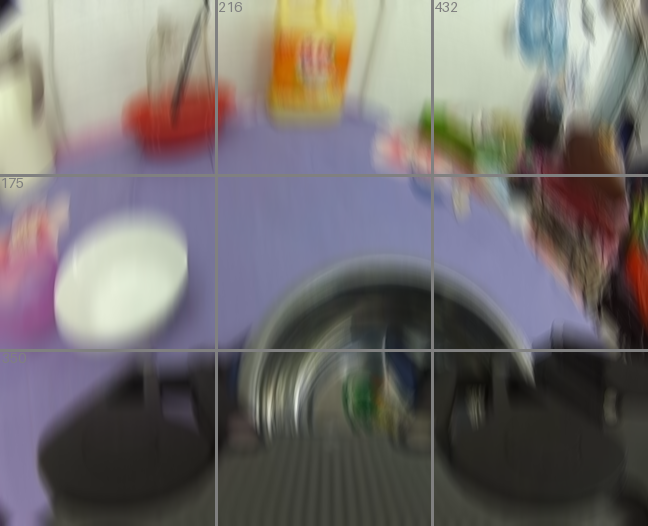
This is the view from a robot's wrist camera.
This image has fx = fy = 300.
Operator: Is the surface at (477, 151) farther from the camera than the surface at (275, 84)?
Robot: yes
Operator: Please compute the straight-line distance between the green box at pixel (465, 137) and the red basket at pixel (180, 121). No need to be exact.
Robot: roughly 67 centimetres
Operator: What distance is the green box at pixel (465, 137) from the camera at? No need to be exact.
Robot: roughly 68 centimetres
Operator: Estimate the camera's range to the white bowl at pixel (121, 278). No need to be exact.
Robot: roughly 21 centimetres
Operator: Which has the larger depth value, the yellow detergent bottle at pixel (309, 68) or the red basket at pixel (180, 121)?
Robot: the yellow detergent bottle
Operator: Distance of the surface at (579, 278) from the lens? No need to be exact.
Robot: roughly 49 centimetres
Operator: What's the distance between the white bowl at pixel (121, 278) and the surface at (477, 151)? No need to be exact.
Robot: roughly 78 centimetres
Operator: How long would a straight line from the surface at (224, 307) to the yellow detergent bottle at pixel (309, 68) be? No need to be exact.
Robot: roughly 43 centimetres
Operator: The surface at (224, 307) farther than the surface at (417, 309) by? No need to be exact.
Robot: roughly 7 centimetres
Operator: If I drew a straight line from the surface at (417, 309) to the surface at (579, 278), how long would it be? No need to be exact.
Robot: roughly 59 centimetres
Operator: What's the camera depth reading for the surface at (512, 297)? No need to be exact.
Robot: roughly 29 centimetres
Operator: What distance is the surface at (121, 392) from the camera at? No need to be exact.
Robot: roughly 7 centimetres
